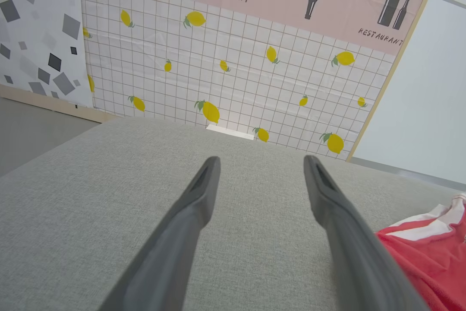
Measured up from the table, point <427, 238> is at 1.9 cm.
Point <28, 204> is 0.0 cm above the table.
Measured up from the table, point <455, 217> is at 2.6 cm.
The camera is 20.4 cm above the table.
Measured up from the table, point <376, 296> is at 15.3 cm.
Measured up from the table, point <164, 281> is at 14.1 cm.
